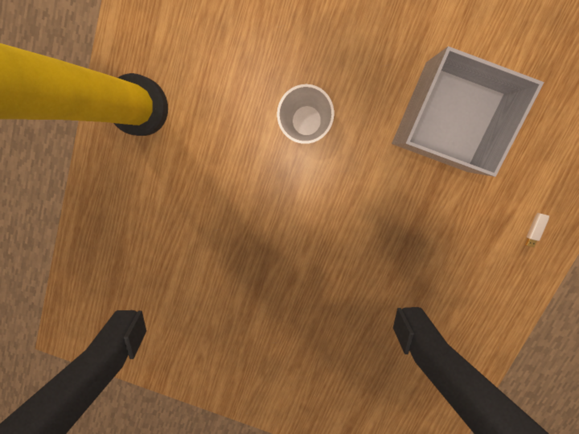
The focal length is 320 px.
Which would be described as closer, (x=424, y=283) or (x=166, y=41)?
(x=166, y=41)

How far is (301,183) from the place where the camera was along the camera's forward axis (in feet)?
1.680

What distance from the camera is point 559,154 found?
18.77 inches

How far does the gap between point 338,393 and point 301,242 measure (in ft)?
0.974

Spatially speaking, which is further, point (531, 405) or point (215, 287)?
point (531, 405)

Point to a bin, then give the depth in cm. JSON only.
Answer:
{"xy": [466, 112], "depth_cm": 47.0}

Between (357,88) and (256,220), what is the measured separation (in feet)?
0.844

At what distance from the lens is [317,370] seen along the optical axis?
583 millimetres

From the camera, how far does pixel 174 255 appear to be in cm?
55.3

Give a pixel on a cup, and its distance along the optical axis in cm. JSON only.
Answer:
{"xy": [305, 113], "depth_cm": 48.5}

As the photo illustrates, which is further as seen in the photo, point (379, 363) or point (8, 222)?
point (8, 222)

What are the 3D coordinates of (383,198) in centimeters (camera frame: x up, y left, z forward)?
(2.9, -14.8, 50.8)

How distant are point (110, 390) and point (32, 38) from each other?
1672mm

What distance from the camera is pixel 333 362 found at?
578mm

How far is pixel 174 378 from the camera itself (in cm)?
60.8

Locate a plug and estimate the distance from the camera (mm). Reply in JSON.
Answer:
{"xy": [536, 229], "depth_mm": 492}

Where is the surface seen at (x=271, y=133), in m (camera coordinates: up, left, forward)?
(0.129, 0.028, 0.498)

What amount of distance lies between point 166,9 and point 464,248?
0.584m

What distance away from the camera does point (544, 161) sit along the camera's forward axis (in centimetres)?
48.0

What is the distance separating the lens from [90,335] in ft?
1.969
